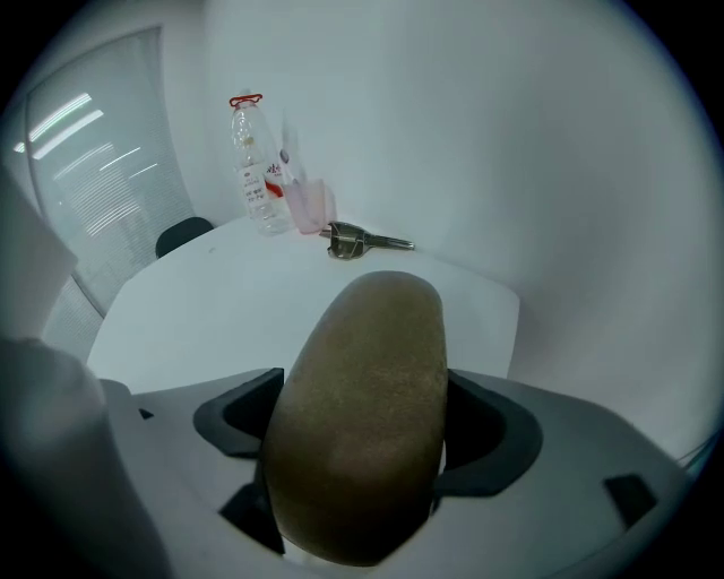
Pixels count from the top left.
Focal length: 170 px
Operator: Looking at this photo, what's the depth of the spot at (480, 300)? Answer in inches.
Robot: About 7.1 in.
Operator: the spot at (402, 245) vs the spot at (477, 319), which is further away
Robot: The spot at (402, 245).
Operator: Please report the distance between the lens and the spot at (299, 325). Answer in inches.
Robot: About 6.8 in.
